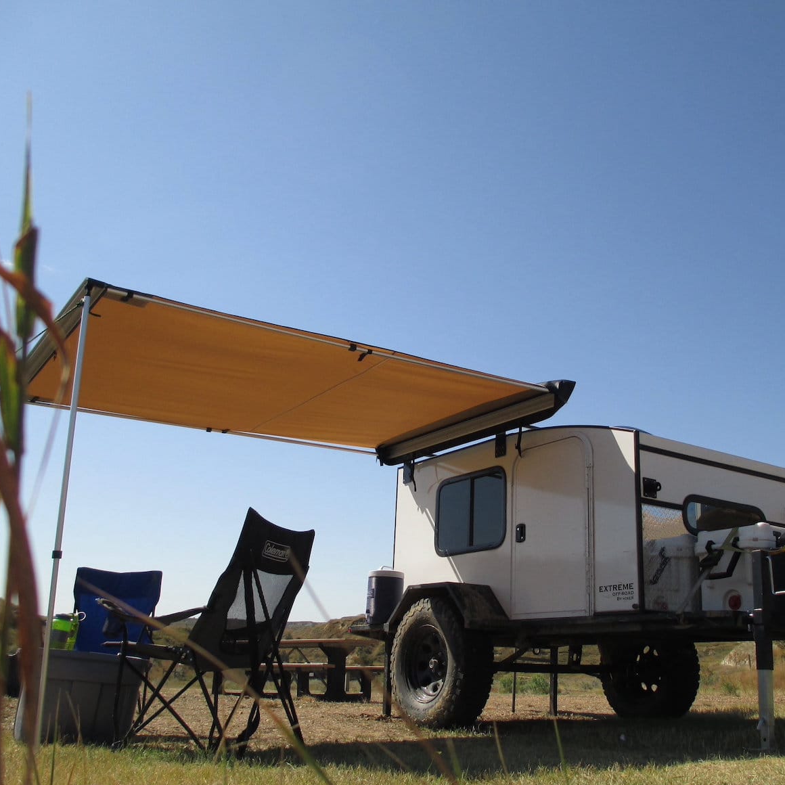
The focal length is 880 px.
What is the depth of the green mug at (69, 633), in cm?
601.2
